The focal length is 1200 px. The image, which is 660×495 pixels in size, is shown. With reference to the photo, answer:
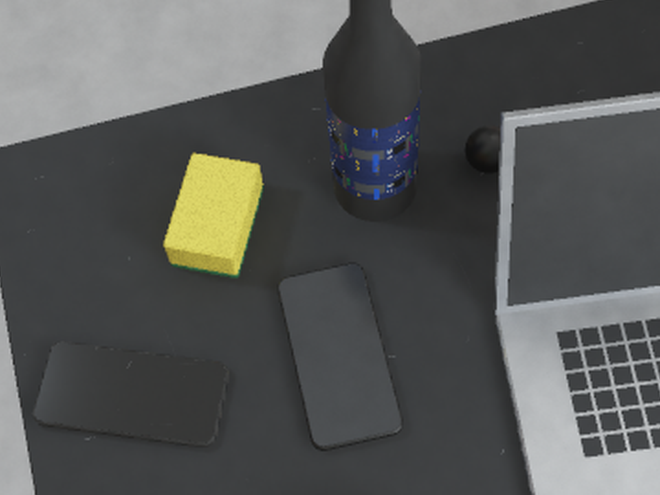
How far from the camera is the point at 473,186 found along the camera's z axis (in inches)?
43.01

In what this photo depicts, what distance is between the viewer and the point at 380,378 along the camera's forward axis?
100.2 centimetres

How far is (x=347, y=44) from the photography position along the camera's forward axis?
89.4 centimetres

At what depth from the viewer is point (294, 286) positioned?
1045 millimetres

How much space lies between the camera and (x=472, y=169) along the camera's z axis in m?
1.100

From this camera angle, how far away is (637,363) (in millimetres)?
992

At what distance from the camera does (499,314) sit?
3.344 feet

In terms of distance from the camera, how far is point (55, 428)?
100.5cm

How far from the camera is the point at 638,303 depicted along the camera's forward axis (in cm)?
101.8
